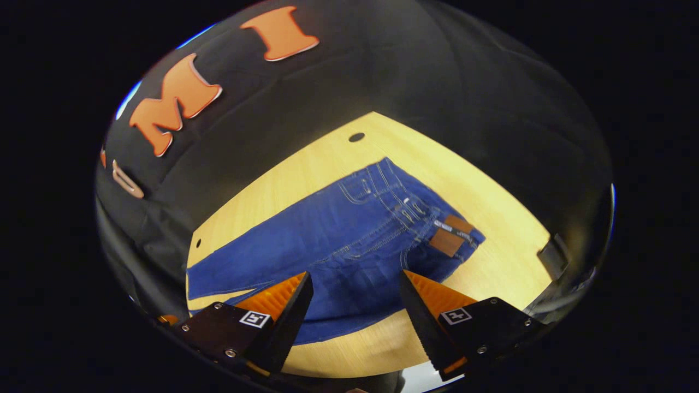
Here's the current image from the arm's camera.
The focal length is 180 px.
1. Estimate depth: the bench seen at <491, 256>. Give it in mm. Just the number.
197
2. camera to the spot at pixel <304, 258> distance pls
Give it in mm. Just the number.
312
3. Is the spot at pixel <497, 219> or is the spot at pixel <215, 226> the farther one from the camera?
spot at pixel <215, 226>
